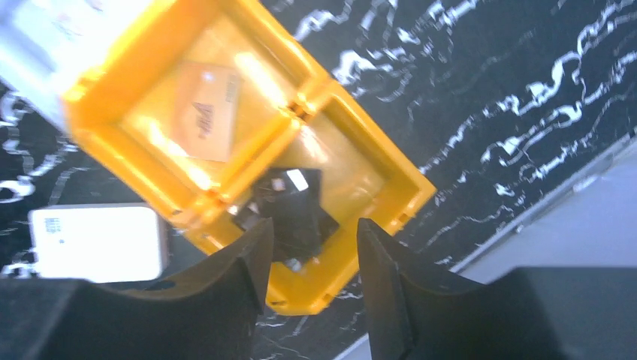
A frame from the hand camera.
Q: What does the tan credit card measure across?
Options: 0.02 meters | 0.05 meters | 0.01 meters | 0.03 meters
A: 0.05 meters
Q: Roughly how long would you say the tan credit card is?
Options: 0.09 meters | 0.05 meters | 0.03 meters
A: 0.09 meters
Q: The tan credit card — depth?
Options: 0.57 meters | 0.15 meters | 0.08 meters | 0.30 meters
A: 0.30 meters
